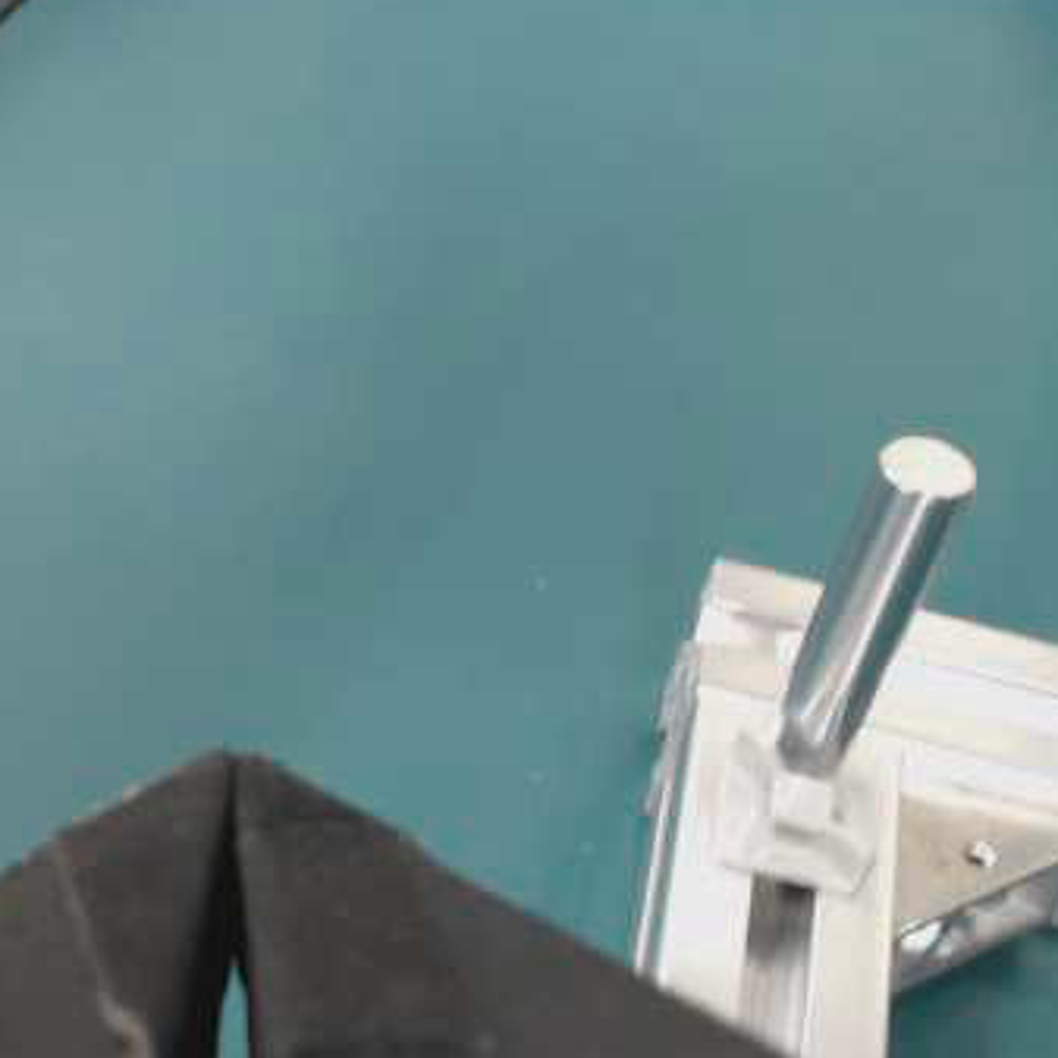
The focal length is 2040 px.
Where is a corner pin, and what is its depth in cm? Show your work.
Location: (861, 616)
Edge pixels: (823, 582), (908, 622)
Size in the image = √((908 − 823)² + (622 − 582)²) = 94 px
Real size ≈ 1.2 cm
Distance = focal length × real size ÷ size in the image = 2040 × 1.2 ÷ 94 = 26.0 cm
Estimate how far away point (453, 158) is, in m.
0.425
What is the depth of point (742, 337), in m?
0.396
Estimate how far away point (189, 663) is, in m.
0.319
